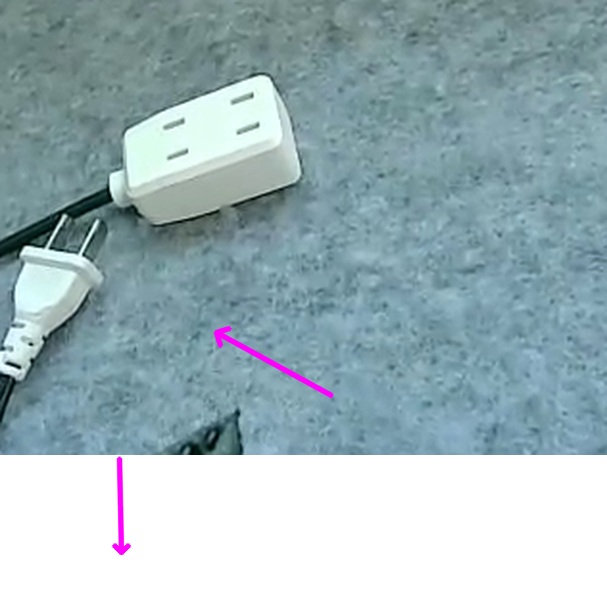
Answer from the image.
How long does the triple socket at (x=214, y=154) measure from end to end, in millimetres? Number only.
50
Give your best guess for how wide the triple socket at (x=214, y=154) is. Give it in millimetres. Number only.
31
